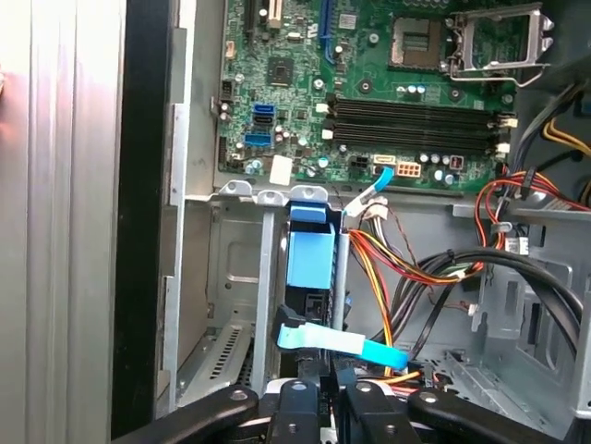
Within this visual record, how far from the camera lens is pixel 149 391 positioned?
0.539ft

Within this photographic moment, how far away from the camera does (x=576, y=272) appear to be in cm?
22.5

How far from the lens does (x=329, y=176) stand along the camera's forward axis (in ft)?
1.025

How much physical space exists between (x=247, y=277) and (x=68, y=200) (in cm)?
18.2

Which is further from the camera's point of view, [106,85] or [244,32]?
[106,85]

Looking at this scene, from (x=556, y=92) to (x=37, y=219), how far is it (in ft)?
1.578

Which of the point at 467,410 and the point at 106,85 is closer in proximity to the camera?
the point at 467,410

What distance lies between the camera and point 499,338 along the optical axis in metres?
0.298

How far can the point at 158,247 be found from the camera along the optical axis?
16.0 centimetres

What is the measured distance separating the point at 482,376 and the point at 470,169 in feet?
0.564

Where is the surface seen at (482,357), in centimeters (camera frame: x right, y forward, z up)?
(16.7, 32.3, -11.6)

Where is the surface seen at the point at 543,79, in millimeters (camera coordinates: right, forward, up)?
(200, 291, 119)

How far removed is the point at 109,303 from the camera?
0.344 meters

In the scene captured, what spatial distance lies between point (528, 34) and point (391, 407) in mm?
307

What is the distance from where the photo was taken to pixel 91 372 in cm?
35.0

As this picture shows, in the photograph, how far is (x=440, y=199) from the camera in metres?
0.323

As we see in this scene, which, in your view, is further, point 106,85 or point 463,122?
point 106,85

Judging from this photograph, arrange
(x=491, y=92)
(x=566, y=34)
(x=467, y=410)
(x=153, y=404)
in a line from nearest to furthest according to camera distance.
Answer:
(x=467, y=410), (x=153, y=404), (x=566, y=34), (x=491, y=92)

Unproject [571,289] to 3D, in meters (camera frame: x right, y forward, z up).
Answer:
(0.162, 0.212, -0.037)

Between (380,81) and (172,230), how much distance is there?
226 millimetres

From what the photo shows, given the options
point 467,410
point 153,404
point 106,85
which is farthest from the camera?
point 106,85

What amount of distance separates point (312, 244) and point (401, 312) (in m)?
0.130

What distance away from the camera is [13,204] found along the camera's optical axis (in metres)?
0.338
